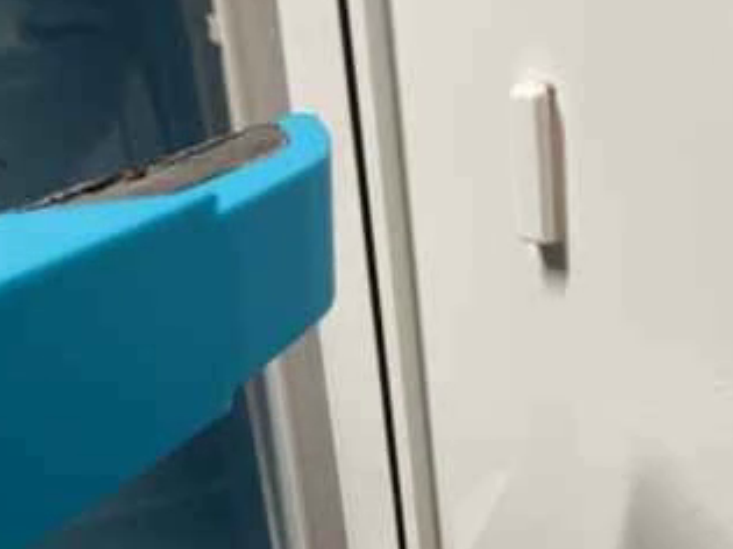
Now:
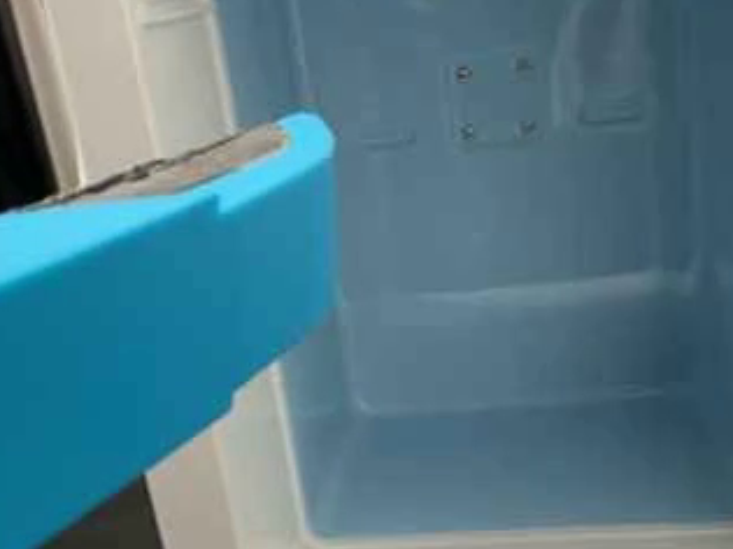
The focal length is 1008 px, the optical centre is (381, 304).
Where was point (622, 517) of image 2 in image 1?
out of view
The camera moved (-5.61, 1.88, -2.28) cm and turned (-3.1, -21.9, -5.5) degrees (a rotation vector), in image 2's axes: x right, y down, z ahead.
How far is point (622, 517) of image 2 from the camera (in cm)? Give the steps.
Match in image 1: out of view, so can't triangulate
Depth: about 45.4 cm
